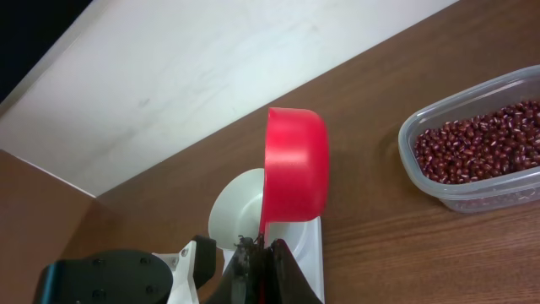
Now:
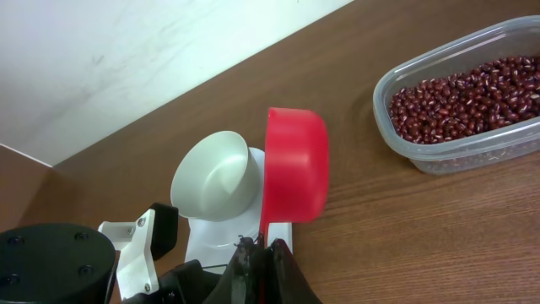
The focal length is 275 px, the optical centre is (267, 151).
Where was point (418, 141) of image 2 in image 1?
[444, 180]
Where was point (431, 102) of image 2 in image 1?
[455, 143]
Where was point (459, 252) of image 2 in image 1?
[495, 293]
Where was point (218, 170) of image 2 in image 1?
[251, 204]
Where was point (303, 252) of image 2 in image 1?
[333, 287]
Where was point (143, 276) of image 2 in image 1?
[187, 301]
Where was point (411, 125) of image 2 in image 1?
[436, 165]
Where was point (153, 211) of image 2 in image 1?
[194, 242]
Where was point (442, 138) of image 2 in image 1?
[468, 177]
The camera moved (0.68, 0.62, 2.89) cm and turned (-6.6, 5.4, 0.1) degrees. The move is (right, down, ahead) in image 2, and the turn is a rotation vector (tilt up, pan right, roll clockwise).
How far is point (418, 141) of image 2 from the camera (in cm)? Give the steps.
Same point in image 1: (444, 180)
Lens distortion: small
Corrected for the turn = (444, 180) rotated by (6.6, -5.4, -0.1) degrees = (409, 147)
Disparity in x = 409 - 418 = -9 px, too small to triangulate
Depth by eye: about 25.1 cm
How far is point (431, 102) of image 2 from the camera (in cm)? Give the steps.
Same point in image 1: (455, 143)
Lens distortion: small
Corrected for the turn = (455, 143) rotated by (6.6, -5.4, -0.1) degrees = (421, 112)
Disparity in x = 421 - 431 = -10 px
Pixels from centre = 421 - 267 = 154 px
Depth = (focal length * move right - pixels from centre * move ahead) / disparity = (275 * 0.68 - 154 * 2.89) / (-10) = (187 - 445.06) / (-10) = -258.06 / (-10) = 25.8 cm
